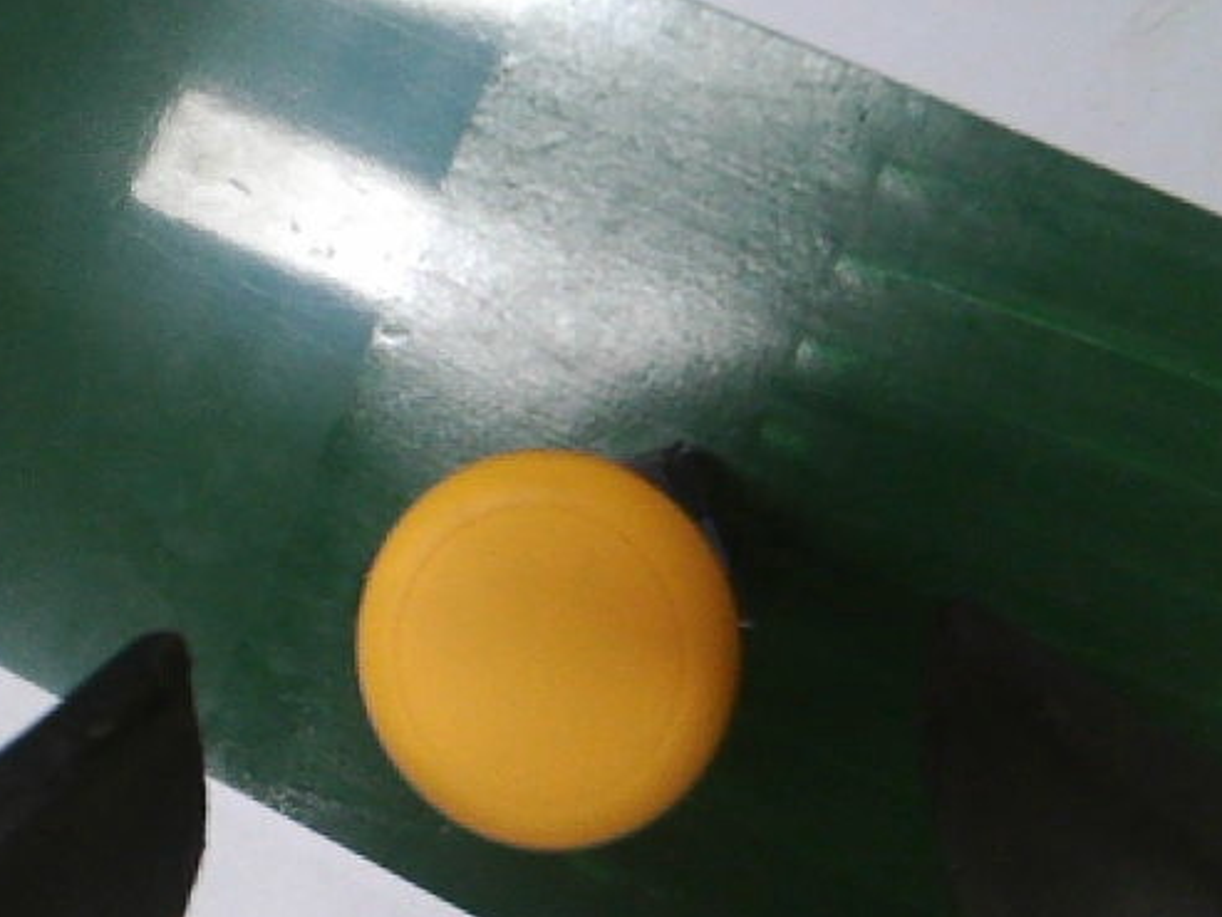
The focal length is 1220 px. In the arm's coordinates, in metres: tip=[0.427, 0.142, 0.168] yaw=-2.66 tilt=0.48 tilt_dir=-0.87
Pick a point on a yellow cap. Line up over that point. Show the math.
Yellow cap: at (549, 645)
Where the gripper would land: (579, 715)
Gap right in the picture ≈ -0.001 m
Gap up in the picture ≈ 0.009 m
Picture right, in the arm's axes = (cos(yaw), sin(yaw)) = (cos(-2.66), sin(-2.66)) = (-0.886, -0.463)
Picture up, in the arm's axes = (-sin(yaw), cos(yaw)) = (0.463, -0.886)
Move = gap right × picture right + gap up × picture up = -0.001 × (-0.886, -0.463) + 0.009 × (0.463, -0.886) = (0.005, -0.008) m
New position = tip + move = (0.427, 0.142) + (0.005, -0.008) = (0.432, 0.134) m
Distance to move = √(0.005² + (-0.008)²) = 0.009 m
Lined up before the move (within 0.02 m)? 0.009 < 0.02, so yes
